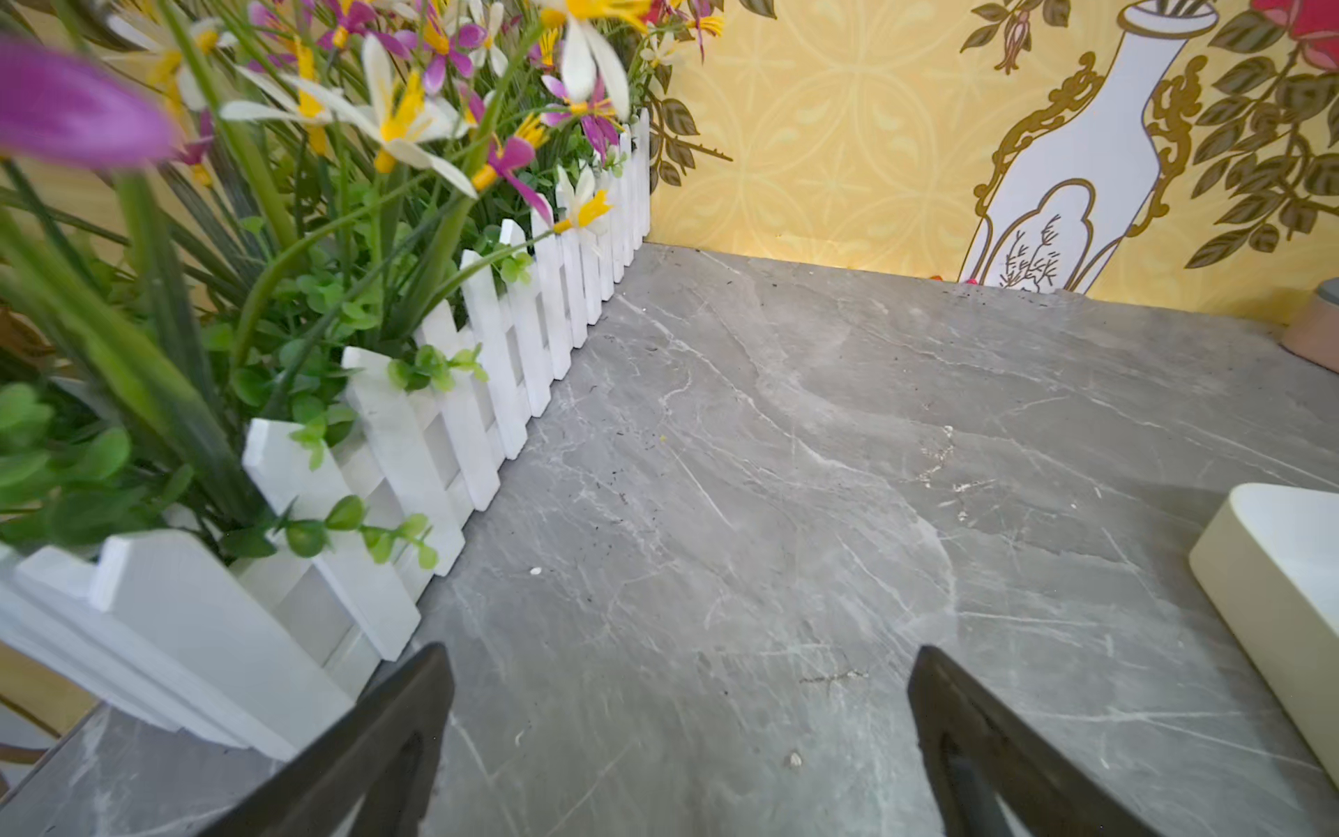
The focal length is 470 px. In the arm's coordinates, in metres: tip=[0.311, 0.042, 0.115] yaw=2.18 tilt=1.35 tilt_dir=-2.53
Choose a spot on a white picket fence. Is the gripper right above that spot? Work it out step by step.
White picket fence: at (239, 652)
Where the gripper would land: (665, 817)
Gap right in the image ≈ -0.116 m
Gap up in the image ≈ 0.017 m
Image right, in the arm's axes = (cos(yaw), sin(yaw)) = (cos(2.18), sin(2.18)) = (-0.572, 0.820)
Image up, in the arm's axes = (-sin(yaw), cos(yaw)) = (-0.820, -0.572)
Move = gap right × image right + gap up × image up = -0.116 × (-0.572, 0.820) + 0.017 × (-0.820, -0.572) = (0.052, -0.105) m
New position = tip + move = (0.311, 0.042) + (0.052, -0.105) = (0.363, -0.063) m
Distance to move = √(0.052² + (-0.105)²) = 0.117 m
Lined up (within 0.02 m)? 0.117 ≥ 0.02, so no
